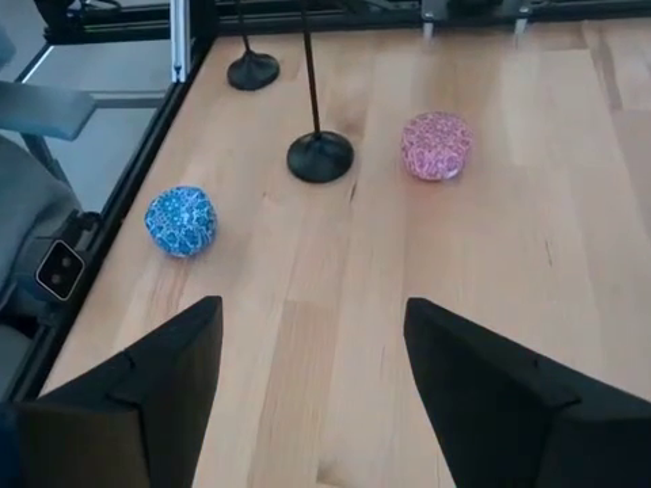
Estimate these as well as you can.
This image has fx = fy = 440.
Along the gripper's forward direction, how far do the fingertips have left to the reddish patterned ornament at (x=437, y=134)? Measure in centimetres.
31.0 cm
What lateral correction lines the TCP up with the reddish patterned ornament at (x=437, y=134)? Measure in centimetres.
13.3 cm to the right
